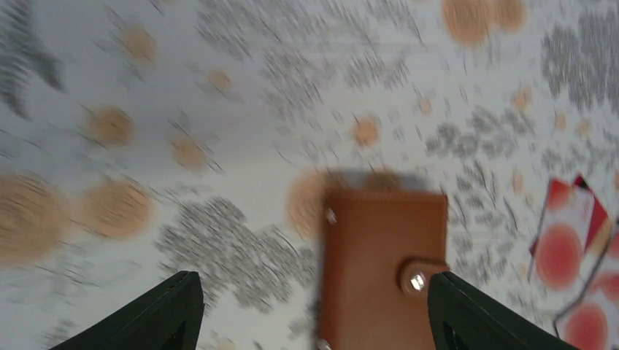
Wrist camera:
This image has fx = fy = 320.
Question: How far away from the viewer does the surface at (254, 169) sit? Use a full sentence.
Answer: The depth of the surface at (254, 169) is 17.3 centimetres.

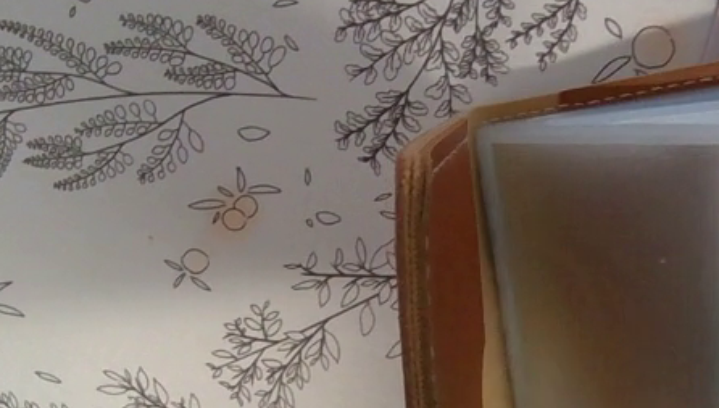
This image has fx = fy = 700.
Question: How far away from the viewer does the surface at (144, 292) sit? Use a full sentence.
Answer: The depth of the surface at (144, 292) is 15.7 centimetres.

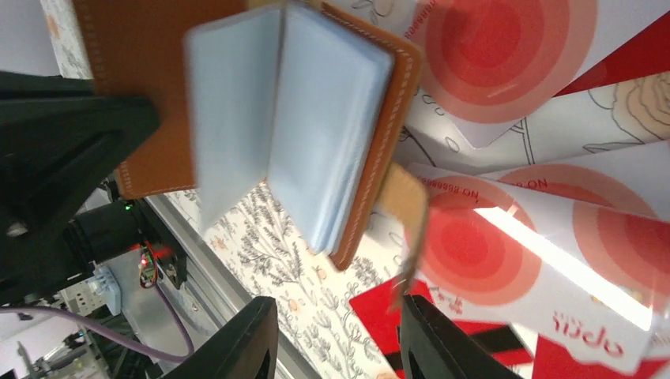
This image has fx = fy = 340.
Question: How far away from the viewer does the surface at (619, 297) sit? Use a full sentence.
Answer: The depth of the surface at (619, 297) is 10.3 centimetres.

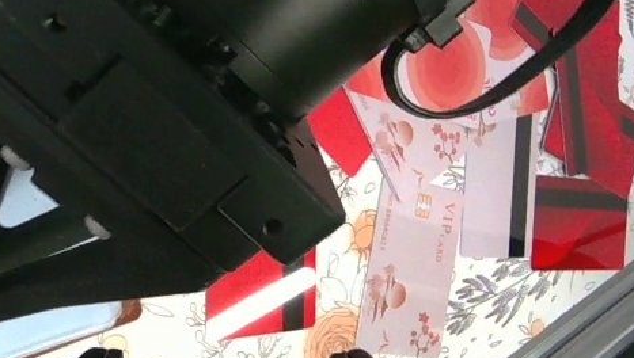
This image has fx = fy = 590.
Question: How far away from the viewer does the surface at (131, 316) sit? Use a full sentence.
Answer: The depth of the surface at (131, 316) is 21.9 centimetres.

